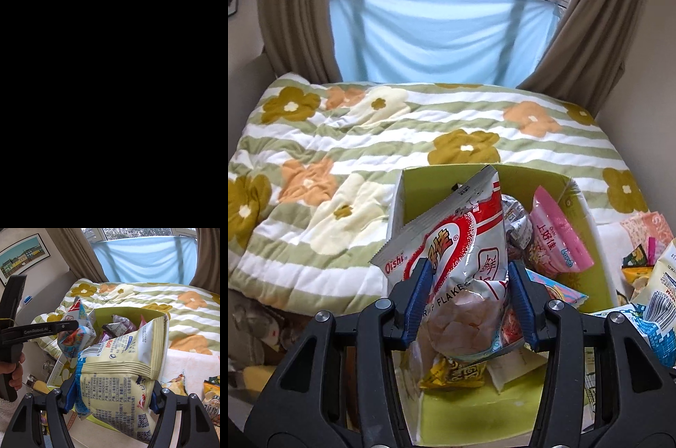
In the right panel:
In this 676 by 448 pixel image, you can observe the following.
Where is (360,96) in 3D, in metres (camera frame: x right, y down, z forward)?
(-0.485, -0.633, 0.862)

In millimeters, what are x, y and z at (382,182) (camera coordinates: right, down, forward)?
(-231, -133, 668)

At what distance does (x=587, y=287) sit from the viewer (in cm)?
25.6

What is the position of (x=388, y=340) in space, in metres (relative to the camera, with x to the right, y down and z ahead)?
(-0.024, 0.043, 0.068)

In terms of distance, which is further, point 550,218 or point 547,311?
point 550,218

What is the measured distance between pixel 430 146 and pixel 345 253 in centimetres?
49.9

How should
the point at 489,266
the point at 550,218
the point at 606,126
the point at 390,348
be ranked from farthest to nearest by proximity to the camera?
the point at 606,126
the point at 550,218
the point at 489,266
the point at 390,348

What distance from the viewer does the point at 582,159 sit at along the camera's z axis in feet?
2.640

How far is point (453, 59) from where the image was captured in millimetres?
972

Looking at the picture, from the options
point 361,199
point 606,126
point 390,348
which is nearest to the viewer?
point 390,348

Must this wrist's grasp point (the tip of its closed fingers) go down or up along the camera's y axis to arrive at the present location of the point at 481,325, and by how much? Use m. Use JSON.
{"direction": "down", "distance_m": 0.030}

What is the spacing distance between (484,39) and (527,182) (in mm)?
1143

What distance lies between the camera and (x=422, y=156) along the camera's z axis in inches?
29.27

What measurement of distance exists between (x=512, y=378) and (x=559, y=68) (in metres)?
1.492

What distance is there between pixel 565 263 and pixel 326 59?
1375 millimetres

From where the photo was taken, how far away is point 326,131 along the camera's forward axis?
0.749m

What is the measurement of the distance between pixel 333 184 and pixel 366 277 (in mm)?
368

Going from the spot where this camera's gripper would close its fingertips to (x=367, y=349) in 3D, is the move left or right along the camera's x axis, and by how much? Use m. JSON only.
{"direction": "left", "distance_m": 0.041}

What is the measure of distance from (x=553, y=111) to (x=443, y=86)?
0.635 metres

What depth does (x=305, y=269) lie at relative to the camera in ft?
1.608

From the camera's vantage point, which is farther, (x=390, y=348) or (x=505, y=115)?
(x=505, y=115)

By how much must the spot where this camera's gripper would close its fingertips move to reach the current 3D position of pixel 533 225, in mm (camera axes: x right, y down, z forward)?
(103, -25, 156)

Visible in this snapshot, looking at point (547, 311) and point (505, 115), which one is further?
point (505, 115)

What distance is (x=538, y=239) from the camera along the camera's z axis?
0.932 feet

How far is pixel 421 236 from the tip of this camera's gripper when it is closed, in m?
0.039

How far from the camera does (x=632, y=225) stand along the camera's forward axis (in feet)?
1.429

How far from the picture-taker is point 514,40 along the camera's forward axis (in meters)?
0.861
